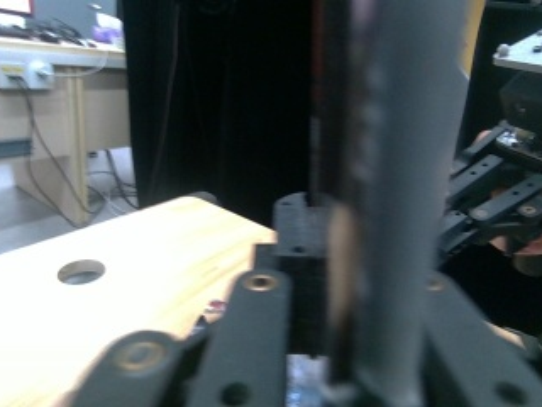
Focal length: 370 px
* **lens-to-spot at (x=71, y=334) distance:** 0.33 m
* **viewer distance to the spot at (x=29, y=50):** 1.23 m
* **point-to-point distance the spot at (x=153, y=165)–the spot at (x=239, y=168):** 0.36 m
* **distant one of the spot at (x=73, y=253), the spot at (x=153, y=165):** the spot at (x=153, y=165)
* **the spot at (x=205, y=224) z-depth:** 0.55 m
* **the spot at (x=43, y=189) distance from lens:** 1.57 m
